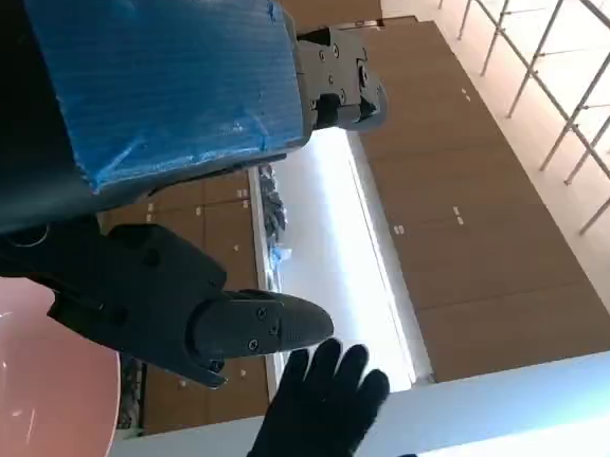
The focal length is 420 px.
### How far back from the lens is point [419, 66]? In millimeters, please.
About 2685 mm

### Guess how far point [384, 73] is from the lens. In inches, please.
About 105.1 in

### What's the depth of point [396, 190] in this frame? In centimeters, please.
About 217.8 cm

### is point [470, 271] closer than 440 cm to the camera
Yes

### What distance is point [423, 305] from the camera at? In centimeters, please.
About 182.4 cm

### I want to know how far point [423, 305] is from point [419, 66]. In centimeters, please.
About 165.1 cm

